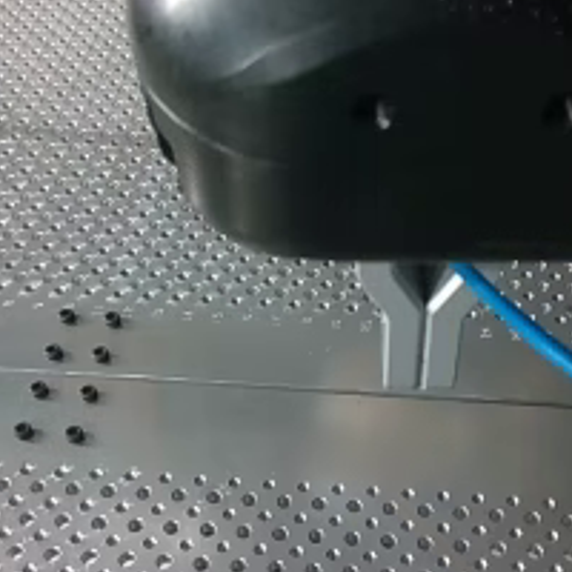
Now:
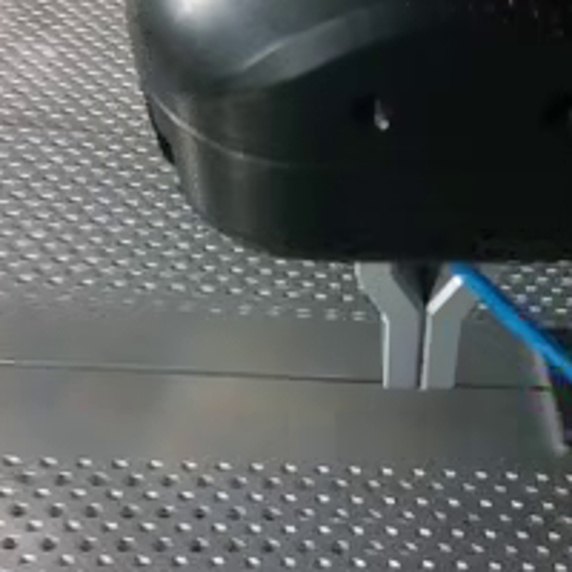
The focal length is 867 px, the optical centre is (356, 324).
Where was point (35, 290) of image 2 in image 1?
[221, 310]
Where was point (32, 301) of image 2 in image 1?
[218, 321]
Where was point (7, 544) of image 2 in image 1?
[197, 565]
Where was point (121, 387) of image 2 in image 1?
[304, 407]
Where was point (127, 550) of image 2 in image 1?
out of view
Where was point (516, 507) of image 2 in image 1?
out of view
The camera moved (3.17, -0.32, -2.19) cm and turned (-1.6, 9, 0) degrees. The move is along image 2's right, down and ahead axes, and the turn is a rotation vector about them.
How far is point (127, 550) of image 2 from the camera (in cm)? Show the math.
Match in image 1: out of view, so can't triangulate
Depth by eye ≈ 48.5 cm
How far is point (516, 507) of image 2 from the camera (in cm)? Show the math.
Match in image 1: out of view, so can't triangulate
Depth by eye ≈ 53.4 cm
